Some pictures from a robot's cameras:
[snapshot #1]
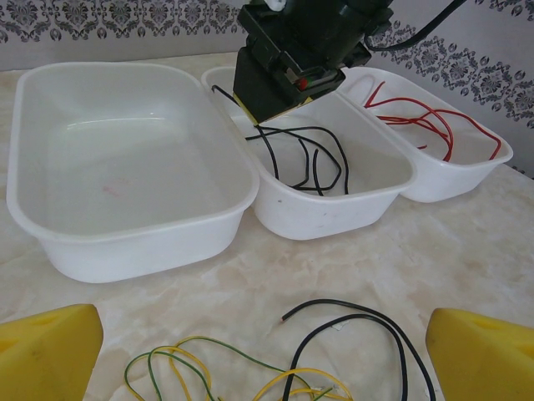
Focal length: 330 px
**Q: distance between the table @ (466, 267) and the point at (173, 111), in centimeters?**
Approximately 35.5 cm.

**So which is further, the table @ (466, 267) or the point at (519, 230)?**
The point at (519, 230).

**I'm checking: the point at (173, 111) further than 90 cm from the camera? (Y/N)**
N.

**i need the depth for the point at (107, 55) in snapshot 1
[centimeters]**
Approximately 48.5 cm.

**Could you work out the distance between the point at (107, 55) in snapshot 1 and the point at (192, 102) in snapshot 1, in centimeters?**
Approximately 23.0 cm.

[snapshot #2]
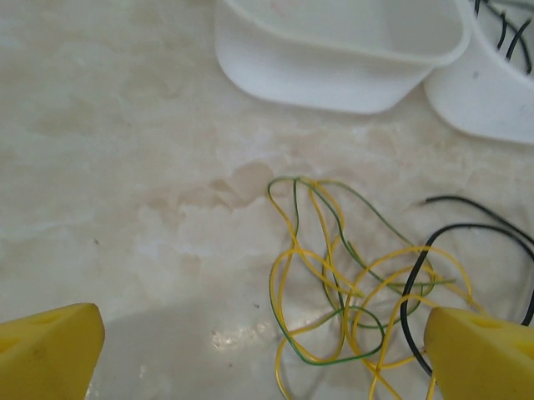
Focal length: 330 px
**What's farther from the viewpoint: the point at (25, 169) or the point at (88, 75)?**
The point at (88, 75).

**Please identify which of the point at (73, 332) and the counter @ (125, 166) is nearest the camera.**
The point at (73, 332).

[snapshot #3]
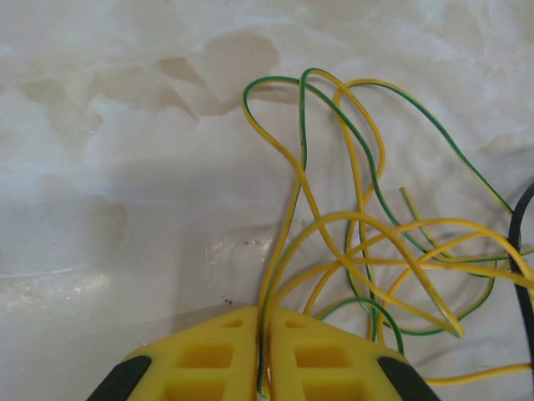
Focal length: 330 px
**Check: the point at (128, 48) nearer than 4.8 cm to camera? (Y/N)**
N.

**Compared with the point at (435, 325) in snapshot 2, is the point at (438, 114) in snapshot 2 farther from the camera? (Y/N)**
Y.

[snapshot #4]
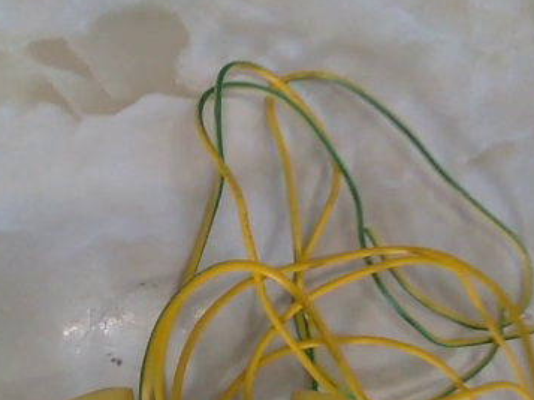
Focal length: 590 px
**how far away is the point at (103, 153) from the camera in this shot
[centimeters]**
Approximately 13.3 cm.

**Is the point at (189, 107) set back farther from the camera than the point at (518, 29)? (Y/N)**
N.

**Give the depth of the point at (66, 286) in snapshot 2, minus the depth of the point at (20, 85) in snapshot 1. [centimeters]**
-12.5 cm.

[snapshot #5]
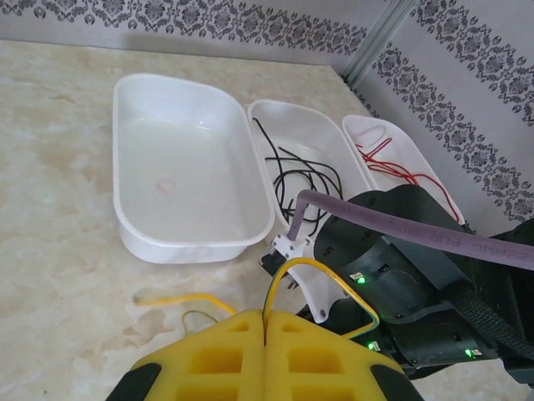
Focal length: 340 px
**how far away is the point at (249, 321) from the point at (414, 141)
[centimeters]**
Approximately 79.3 cm.

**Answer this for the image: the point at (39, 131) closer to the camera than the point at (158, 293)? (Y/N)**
N.

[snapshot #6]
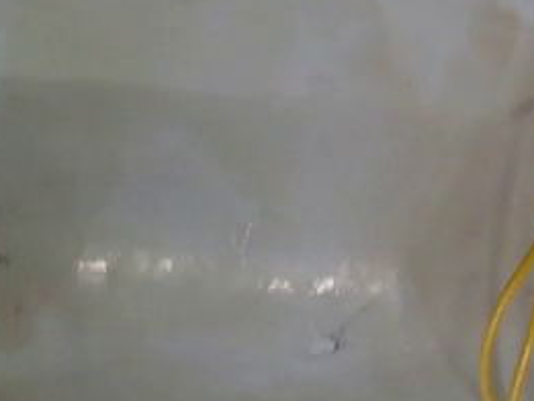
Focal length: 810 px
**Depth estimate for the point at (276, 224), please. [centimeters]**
Approximately 13.9 cm.

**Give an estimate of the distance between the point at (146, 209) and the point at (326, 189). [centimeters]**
Approximately 3.1 cm.

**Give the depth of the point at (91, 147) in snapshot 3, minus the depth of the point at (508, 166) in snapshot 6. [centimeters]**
-6.4 cm.

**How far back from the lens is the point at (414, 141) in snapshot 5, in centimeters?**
Approximately 77.9 cm.

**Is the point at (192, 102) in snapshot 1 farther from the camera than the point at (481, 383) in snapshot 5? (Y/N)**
N.

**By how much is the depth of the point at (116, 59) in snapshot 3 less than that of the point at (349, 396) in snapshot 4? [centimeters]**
5.2 cm.

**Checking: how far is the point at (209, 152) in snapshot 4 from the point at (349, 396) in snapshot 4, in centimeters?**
Approximately 6.9 cm.

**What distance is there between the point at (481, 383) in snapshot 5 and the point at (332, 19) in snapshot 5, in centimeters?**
Approximately 68.2 cm.

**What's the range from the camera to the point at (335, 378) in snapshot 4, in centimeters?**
Approximately 14.4 cm.

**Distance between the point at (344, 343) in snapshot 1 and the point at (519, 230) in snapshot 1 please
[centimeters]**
Approximately 29.1 cm.

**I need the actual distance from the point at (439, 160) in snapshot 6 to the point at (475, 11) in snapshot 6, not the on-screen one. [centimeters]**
Approximately 3.1 cm.

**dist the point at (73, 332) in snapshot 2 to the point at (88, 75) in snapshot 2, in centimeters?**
Approximately 17.6 cm.

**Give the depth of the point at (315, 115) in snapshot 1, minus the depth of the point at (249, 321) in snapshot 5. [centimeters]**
35.3 cm.

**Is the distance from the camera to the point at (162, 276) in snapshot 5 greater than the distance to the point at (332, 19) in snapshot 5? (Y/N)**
N.

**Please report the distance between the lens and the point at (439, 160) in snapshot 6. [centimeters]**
Approximately 14.9 cm.

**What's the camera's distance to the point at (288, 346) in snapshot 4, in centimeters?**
Approximately 14.1 cm.

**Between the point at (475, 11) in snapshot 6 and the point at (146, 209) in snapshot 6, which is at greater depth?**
The point at (475, 11) in snapshot 6.

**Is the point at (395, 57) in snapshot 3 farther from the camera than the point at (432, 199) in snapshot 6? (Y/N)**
N.

